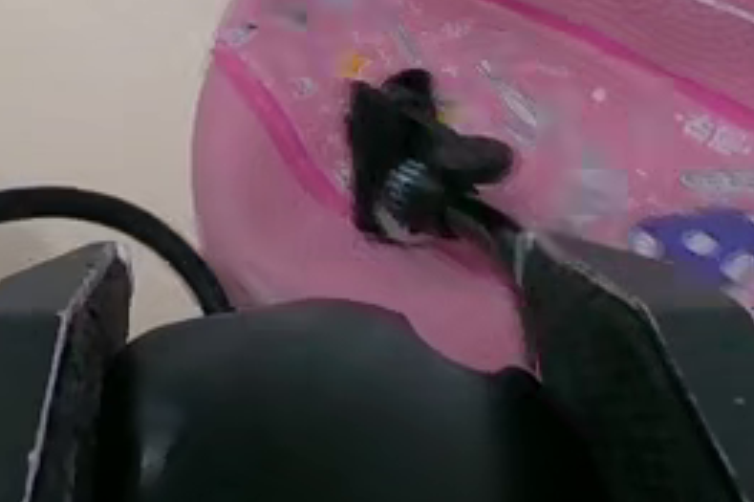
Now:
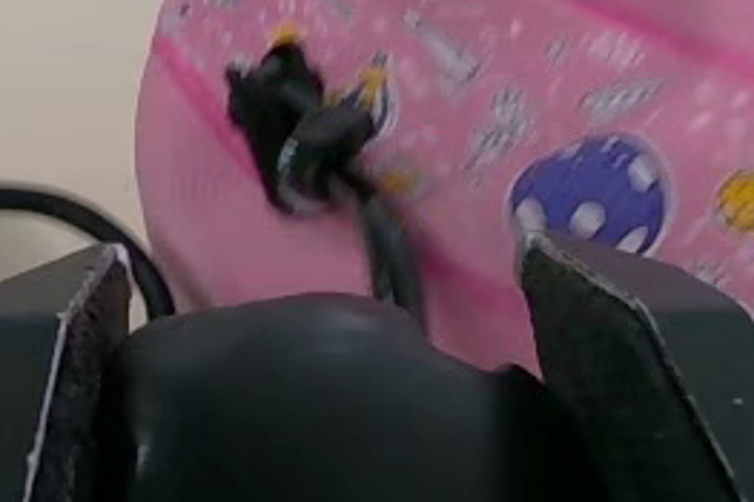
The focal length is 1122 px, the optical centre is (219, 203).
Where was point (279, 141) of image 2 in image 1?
moved
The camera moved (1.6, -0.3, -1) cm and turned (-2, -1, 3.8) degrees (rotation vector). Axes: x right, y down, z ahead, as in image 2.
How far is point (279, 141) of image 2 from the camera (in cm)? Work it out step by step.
In image 1: it moved, so can't triangulate
Estimated depth ~ 21.5 cm
